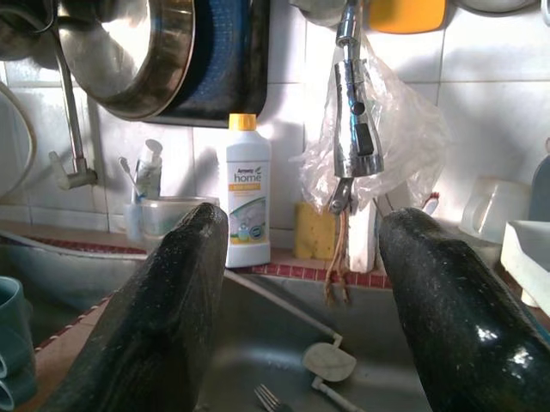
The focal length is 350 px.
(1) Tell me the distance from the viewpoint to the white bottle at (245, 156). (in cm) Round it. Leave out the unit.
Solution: 50
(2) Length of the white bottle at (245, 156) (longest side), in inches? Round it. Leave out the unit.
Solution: 9
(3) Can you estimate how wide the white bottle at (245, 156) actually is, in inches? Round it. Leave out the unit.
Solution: 3
